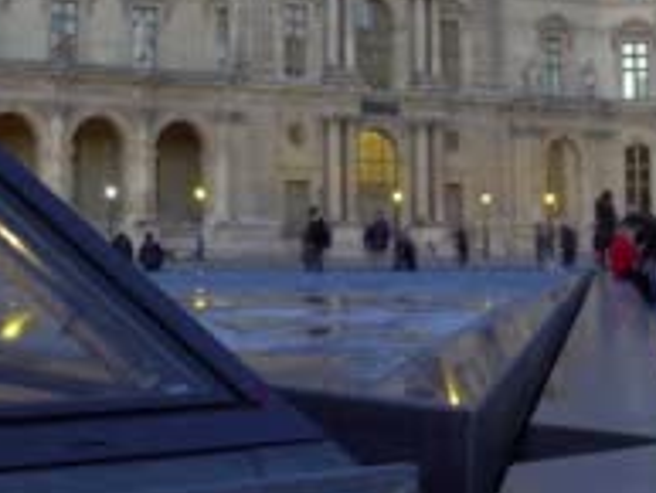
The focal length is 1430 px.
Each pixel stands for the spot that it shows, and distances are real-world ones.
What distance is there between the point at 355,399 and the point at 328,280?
20.0 metres

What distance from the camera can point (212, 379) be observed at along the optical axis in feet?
12.8

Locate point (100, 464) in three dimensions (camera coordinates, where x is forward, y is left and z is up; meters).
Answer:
(3.59, 0.56, -0.53)

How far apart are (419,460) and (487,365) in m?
1.38

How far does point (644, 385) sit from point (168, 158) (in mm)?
41192

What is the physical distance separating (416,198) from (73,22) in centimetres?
1260

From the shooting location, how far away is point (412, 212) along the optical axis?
47.1 meters

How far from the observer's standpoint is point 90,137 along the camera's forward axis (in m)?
44.0

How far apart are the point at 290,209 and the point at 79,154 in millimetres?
6770

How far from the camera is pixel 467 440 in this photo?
461 cm

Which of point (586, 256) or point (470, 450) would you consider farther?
point (586, 256)

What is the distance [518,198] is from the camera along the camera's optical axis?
50.6m

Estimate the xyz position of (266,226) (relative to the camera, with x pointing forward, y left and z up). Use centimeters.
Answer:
(4351, 186, 64)

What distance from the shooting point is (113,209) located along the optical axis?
4279 cm

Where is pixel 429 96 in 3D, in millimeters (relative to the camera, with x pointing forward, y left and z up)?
(47257, -3394, 4990)

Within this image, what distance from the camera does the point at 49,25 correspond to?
42.4 meters

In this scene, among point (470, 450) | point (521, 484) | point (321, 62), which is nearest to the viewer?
point (521, 484)

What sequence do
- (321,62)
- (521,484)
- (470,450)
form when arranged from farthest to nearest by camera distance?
1. (321,62)
2. (470,450)
3. (521,484)

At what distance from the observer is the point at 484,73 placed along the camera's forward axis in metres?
49.4

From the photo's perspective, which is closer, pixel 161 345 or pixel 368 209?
pixel 161 345

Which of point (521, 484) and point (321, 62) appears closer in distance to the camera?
point (521, 484)

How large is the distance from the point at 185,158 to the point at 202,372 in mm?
42549

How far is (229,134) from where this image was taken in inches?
1725
